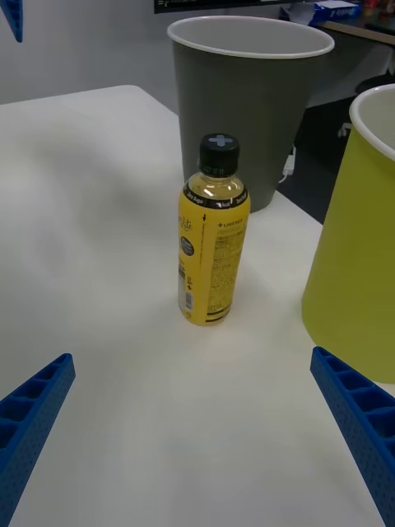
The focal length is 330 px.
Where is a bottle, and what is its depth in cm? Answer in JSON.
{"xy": [213, 212], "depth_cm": 25.8}
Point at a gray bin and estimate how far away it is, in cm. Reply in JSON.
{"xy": [261, 85], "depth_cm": 36.0}
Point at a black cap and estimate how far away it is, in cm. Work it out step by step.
Location: (216, 154)
Endpoints: (219, 133), (219, 177)
Span in the image = 177 − 133 = 44 px
Actual span ≈ 3.3 cm
Depth = focal length × actual span / span in the image = 330 × 3.3 / 44 = 24.8 cm
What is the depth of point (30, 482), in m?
0.260
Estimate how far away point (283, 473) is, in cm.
27.5
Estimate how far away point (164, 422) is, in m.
0.299
